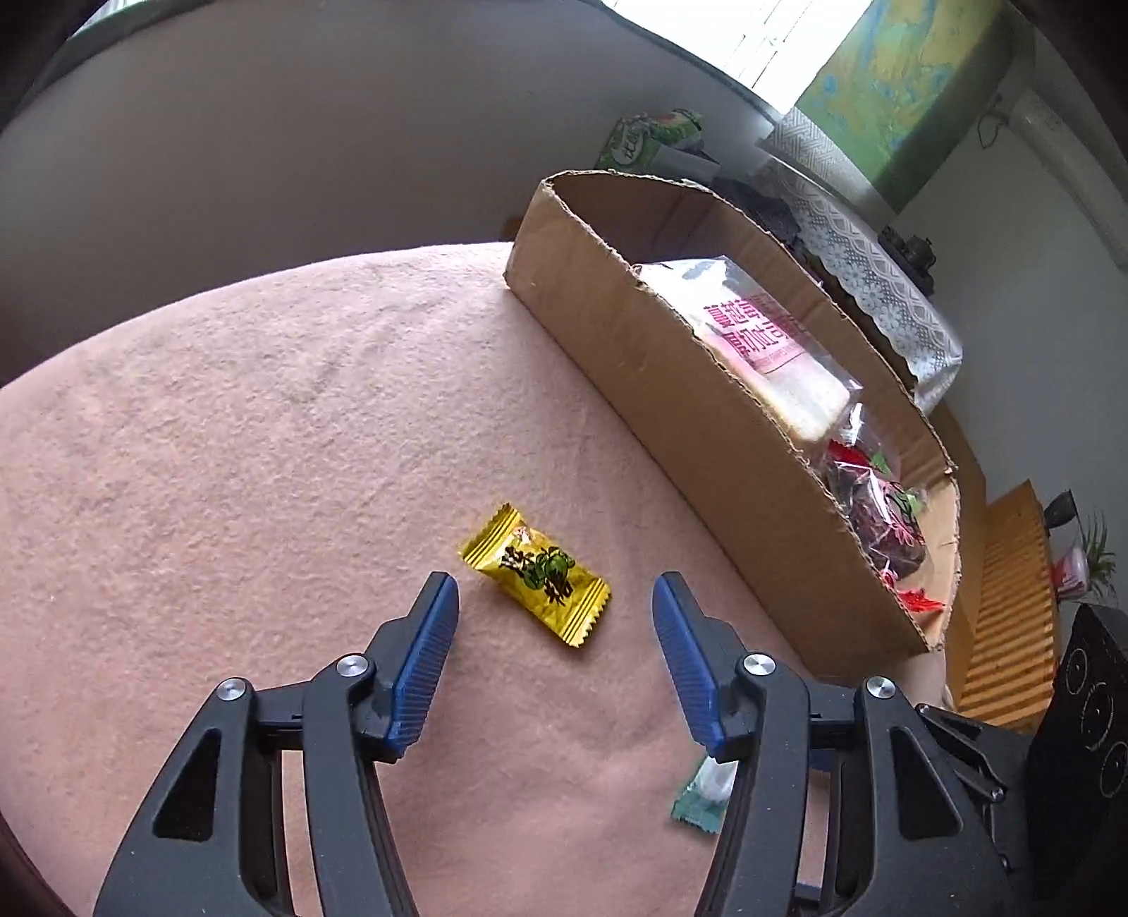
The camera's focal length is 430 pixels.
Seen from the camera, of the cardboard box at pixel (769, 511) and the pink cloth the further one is the cardboard box.
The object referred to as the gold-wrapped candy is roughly 0.047 m long.
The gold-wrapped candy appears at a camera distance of 0.132 m.
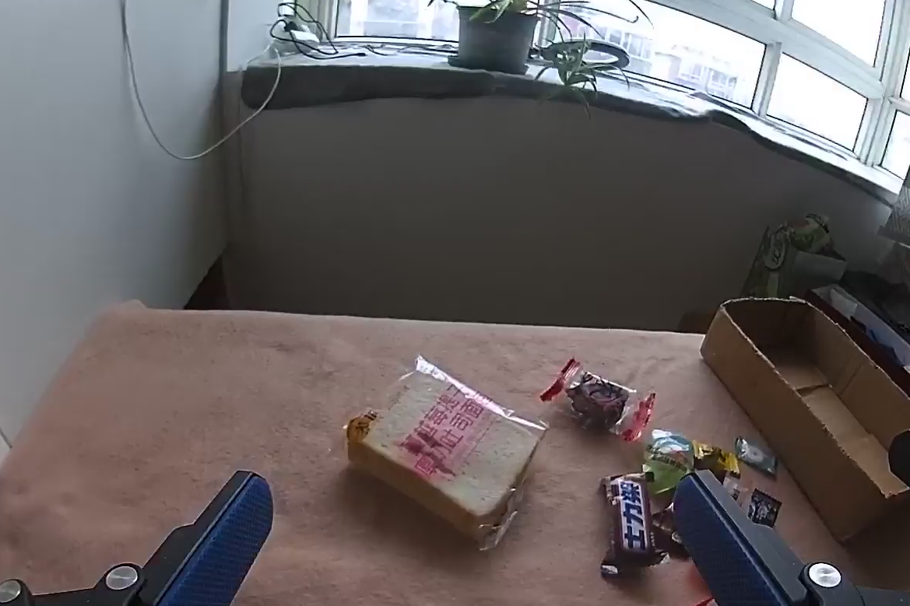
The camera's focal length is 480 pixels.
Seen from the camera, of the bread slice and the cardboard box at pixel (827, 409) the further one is the cardboard box.
